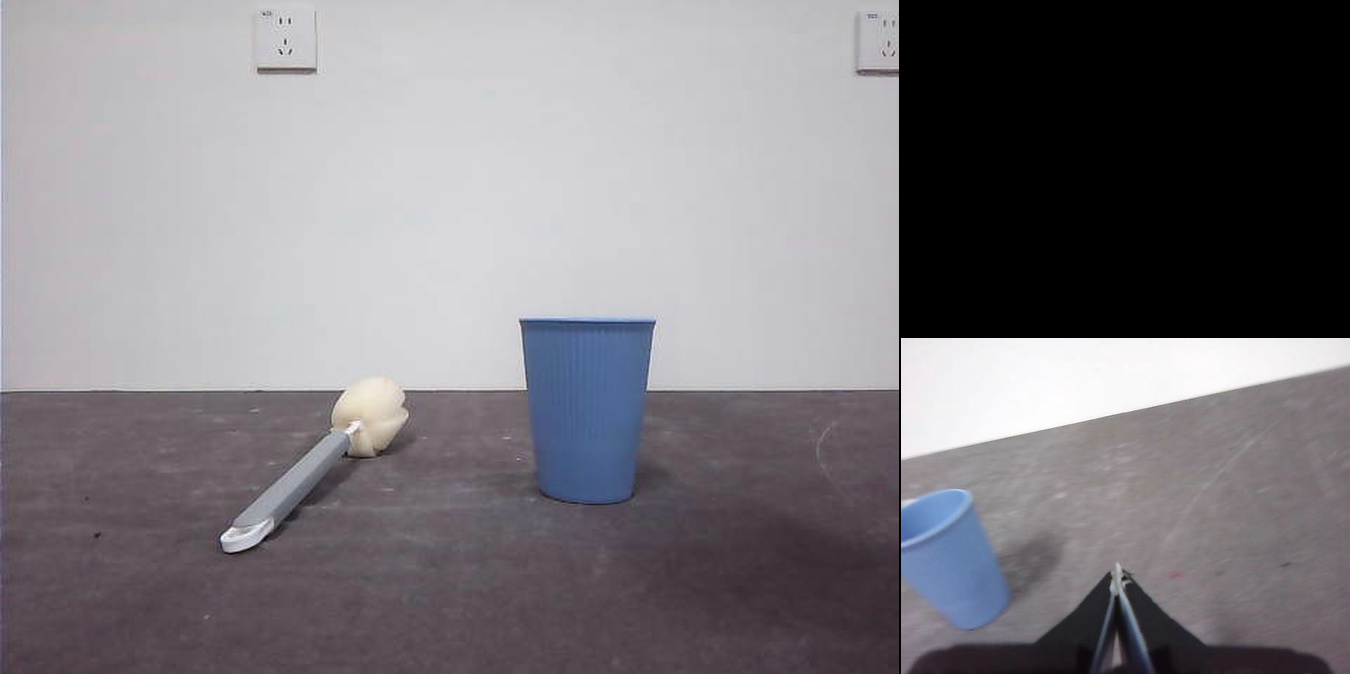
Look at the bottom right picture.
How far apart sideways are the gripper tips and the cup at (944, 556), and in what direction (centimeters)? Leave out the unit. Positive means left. 12.8
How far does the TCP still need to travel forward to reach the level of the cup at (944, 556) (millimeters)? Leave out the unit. 106
